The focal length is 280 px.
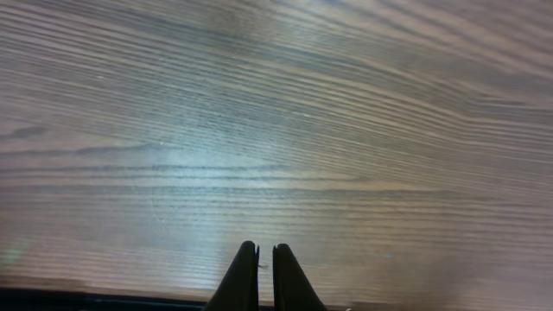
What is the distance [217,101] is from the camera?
194mm

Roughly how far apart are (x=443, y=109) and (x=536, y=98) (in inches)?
2.77

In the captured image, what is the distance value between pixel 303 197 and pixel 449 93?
0.138m

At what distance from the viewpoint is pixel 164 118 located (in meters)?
0.199

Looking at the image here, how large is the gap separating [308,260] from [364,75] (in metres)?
0.198

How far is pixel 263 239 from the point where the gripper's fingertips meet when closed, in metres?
0.186

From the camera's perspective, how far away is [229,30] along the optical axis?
17.0 centimetres

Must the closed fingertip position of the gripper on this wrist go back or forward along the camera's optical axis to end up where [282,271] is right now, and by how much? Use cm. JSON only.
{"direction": "back", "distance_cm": 2.2}

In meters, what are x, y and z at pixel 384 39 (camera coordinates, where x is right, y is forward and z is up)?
(0.071, 0.179, 0.074)

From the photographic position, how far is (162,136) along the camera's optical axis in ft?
0.675

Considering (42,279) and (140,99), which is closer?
(140,99)

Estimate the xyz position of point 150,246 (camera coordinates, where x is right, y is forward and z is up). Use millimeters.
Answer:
(-119, 269, -89)

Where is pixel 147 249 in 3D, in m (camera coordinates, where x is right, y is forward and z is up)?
(-0.123, 0.271, -0.092)

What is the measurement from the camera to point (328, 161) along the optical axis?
0.227 metres

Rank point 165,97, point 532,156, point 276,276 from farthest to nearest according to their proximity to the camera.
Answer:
point 532,156 > point 165,97 > point 276,276

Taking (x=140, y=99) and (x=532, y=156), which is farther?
(x=532, y=156)

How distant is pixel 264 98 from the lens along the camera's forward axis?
0.640ft

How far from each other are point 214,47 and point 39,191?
0.189m

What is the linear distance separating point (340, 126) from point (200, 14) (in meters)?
0.121

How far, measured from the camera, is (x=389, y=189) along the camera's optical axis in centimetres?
24.8

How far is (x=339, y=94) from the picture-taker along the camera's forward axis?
0.647 ft

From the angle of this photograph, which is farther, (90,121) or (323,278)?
(323,278)

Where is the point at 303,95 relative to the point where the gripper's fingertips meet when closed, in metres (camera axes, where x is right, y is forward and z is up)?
(0.021, 0.101, 0.076)

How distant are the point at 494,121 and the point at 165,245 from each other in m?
0.304

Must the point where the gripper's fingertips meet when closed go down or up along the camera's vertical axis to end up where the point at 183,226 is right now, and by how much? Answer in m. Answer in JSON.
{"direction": "down", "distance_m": 0.032}

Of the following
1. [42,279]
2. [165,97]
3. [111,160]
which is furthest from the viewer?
[42,279]

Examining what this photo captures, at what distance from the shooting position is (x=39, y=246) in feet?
0.850
